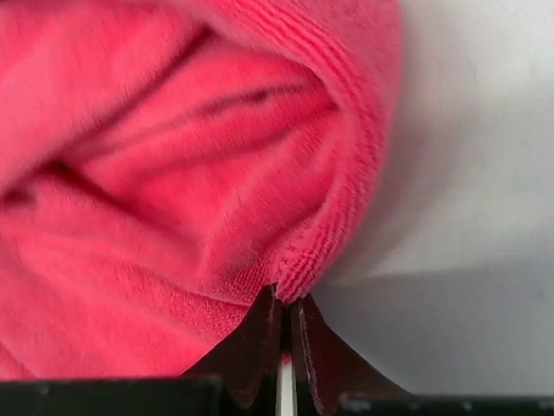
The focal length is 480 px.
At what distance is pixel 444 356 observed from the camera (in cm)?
12.6

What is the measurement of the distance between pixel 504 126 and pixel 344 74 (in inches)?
1.65

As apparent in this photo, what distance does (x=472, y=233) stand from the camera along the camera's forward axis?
0.397 feet

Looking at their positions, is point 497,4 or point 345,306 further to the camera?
point 345,306

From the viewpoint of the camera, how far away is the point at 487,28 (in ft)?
0.385

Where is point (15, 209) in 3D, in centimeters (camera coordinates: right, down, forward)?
(-10.2, 0.1, 19.0)

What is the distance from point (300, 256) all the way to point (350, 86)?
45 mm

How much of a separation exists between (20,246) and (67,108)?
0.259 ft

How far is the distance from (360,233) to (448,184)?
28 millimetres

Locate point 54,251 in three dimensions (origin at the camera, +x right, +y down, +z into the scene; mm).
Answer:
(-86, 17, 188)

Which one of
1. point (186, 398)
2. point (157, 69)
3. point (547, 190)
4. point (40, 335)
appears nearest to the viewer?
point (186, 398)

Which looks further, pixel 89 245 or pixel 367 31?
pixel 89 245

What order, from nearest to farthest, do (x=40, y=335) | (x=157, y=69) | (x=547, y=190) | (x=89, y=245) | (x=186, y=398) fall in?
(x=186, y=398), (x=547, y=190), (x=157, y=69), (x=89, y=245), (x=40, y=335)

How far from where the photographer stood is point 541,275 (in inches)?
4.46

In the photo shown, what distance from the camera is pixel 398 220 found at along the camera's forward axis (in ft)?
0.430

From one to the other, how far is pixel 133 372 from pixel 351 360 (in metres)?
0.115

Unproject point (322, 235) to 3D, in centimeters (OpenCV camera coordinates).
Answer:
(1.2, 0.7, 12.3)

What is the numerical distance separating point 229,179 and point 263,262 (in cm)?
2.6

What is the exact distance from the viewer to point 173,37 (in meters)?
0.135

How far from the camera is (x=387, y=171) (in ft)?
0.433

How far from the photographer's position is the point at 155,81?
14.1 centimetres

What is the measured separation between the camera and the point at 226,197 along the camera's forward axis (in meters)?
0.143
